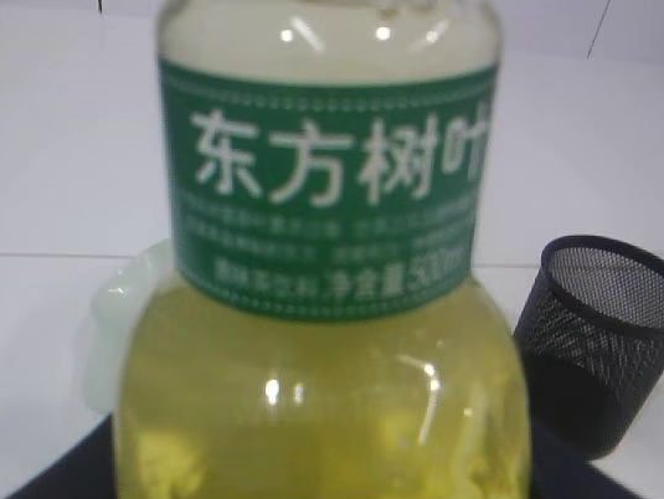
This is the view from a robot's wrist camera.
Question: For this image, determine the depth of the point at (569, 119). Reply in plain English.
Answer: Somewhere near 32.8 inches.

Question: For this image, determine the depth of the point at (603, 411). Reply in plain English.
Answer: Somewhere near 13.4 inches.

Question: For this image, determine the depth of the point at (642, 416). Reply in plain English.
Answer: Somewhere near 15.8 inches.

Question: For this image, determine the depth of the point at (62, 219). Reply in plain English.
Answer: Somewhere near 19.2 inches.

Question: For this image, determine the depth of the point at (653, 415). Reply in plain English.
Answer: Somewhere near 15.9 inches.

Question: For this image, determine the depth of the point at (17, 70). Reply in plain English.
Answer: Somewhere near 28.5 inches.

